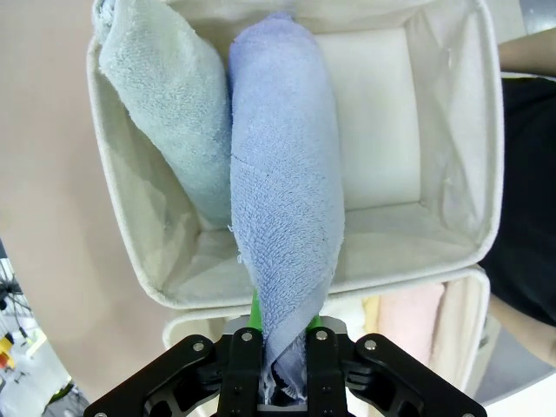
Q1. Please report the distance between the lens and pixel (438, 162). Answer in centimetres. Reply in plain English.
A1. Along the camera's viewing axis, pixel (438, 162) is 27.6 cm out.

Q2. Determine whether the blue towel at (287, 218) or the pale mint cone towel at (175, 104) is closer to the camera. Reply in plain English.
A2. Looking at the blue towel at (287, 218) and the pale mint cone towel at (175, 104), the camera sits closer to the blue towel.

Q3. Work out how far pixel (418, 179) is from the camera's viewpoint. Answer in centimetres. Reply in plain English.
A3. The distance between the lens and pixel (418, 179) is 32.5 cm.

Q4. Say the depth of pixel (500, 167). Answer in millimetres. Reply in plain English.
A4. The range from the camera to pixel (500, 167) is 194 mm.

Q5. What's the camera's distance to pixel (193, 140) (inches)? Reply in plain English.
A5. In camera coordinates, pixel (193, 140) has a depth of 7.9 in.

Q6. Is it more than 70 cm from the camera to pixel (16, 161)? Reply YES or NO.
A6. NO

